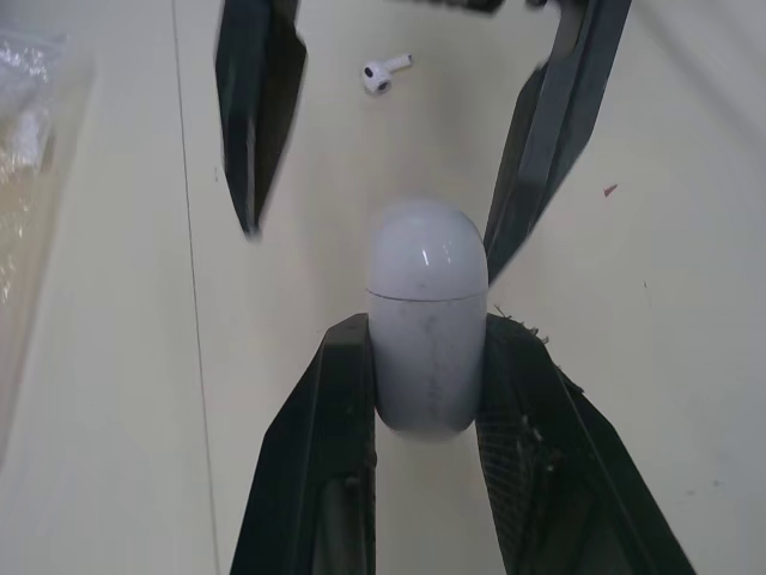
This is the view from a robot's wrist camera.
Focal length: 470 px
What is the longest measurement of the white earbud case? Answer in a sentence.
The maximum extent of the white earbud case is roughly 4.1 cm.
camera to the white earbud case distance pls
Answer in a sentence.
From the viewpoint of this photo, the white earbud case is 7.4 cm away.
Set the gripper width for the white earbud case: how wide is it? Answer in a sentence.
A grasp on the white earbud case requires a jaw opening of about 2.0 cm.
